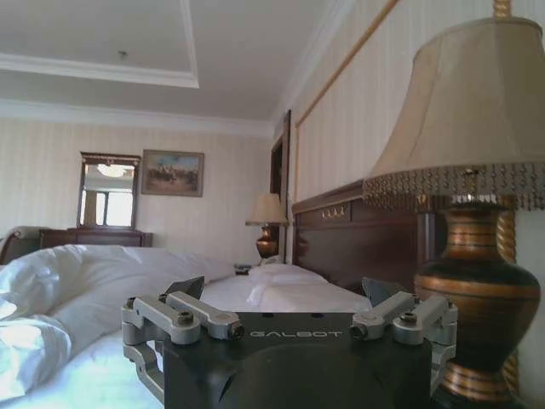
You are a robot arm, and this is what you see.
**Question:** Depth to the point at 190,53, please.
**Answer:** Around 3114 millimetres.

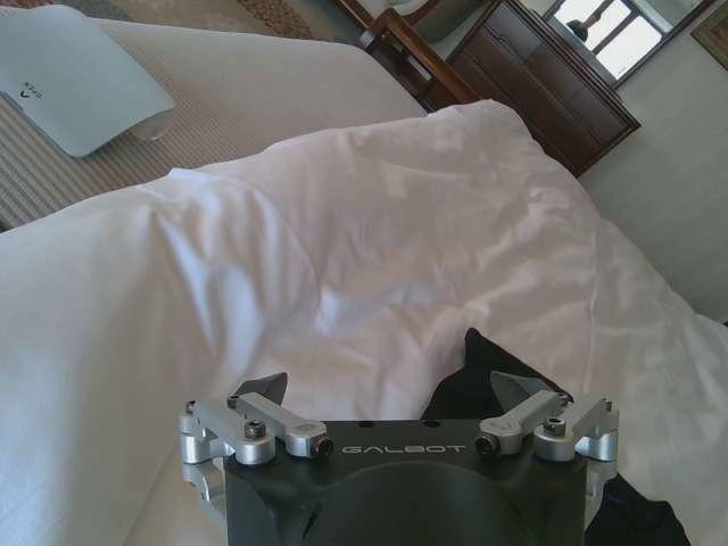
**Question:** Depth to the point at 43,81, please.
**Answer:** Around 520 millimetres.

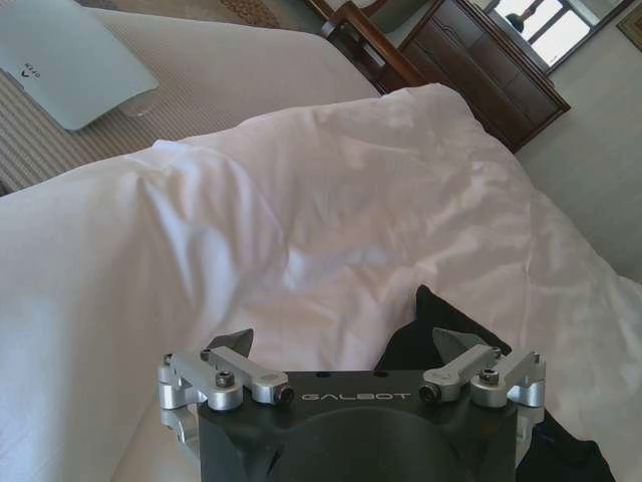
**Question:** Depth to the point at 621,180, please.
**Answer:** Around 2975 millimetres.

